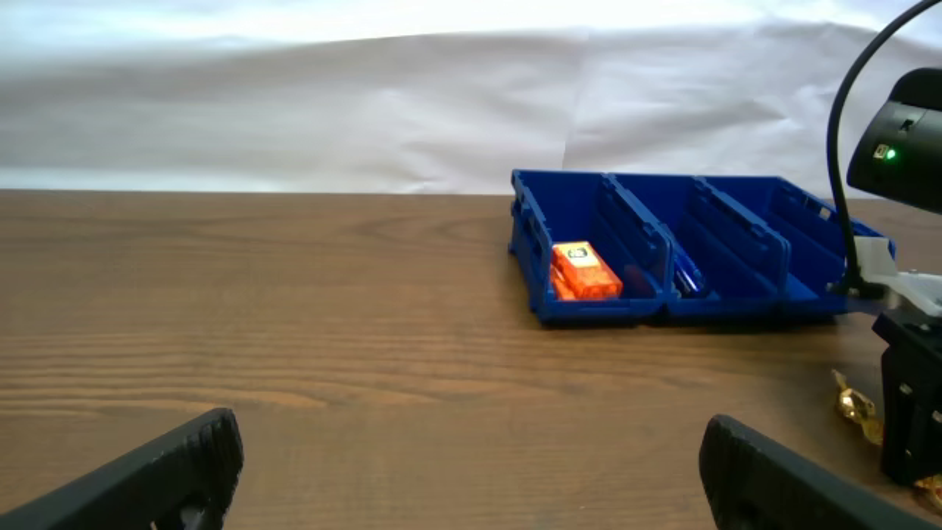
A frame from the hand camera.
- How far to the left or right of where the gripper is pointing is the orange box at (x=593, y=281)?
- 8.9 cm right
- What's the left-right separation from the fingertips to the blue tray at (x=754, y=230)?
- 23.0 cm right
- Find the distance between the blue tray at (x=754, y=230) and the camera.
- 40.5 cm
